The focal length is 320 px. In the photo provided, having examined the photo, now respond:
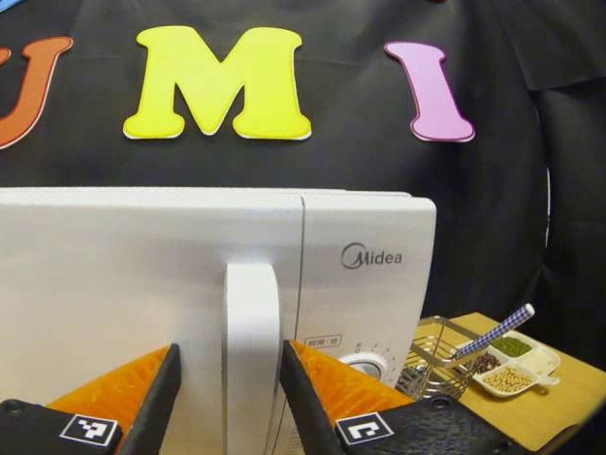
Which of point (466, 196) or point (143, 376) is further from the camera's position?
point (466, 196)

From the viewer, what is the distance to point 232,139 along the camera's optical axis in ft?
1.596

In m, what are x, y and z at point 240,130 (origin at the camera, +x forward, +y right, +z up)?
(0.487, -0.099, 0.184)

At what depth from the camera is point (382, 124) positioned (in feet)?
1.745

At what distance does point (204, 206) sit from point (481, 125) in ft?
2.202

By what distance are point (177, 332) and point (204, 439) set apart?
0.088m

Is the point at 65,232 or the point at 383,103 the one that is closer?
the point at 65,232

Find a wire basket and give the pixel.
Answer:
(436, 358)

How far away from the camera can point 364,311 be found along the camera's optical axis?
140mm

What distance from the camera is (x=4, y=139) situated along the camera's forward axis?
344 mm

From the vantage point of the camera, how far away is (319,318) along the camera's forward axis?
0.444 feet

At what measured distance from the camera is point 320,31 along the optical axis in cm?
51.5

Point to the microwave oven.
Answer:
[154, 314]

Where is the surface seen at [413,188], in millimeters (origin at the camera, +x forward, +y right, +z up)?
(543, 206, 76)

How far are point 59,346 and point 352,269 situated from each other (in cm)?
14.6

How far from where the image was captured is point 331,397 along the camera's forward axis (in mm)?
92

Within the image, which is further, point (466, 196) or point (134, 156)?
point (466, 196)

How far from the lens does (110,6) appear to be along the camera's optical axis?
1.287 feet

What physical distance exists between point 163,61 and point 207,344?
55.5 centimetres
